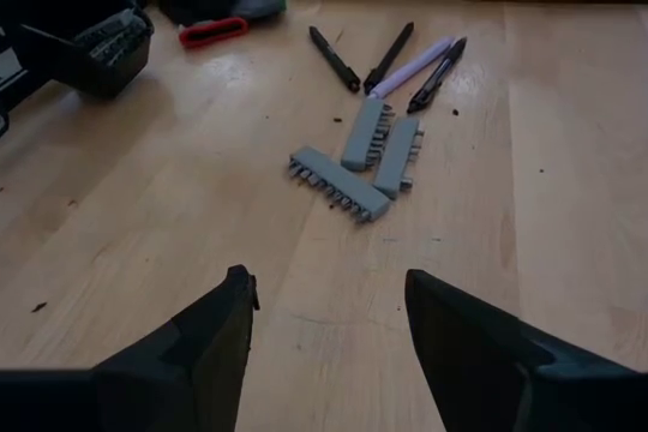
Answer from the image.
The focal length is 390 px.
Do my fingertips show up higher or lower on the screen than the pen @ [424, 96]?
In the picture, the fingertips appear lower than the pen @ [424, 96].

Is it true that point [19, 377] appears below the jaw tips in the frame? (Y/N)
Y.

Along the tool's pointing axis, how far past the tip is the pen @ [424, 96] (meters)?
Around 0.248 m to go.

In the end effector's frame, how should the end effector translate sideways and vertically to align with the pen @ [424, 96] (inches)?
The gripper should go 4.0 in to the right and 1.6 in up.

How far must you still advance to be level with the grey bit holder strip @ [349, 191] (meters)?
Approximately 0.159 m.

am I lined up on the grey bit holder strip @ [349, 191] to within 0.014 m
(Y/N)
N

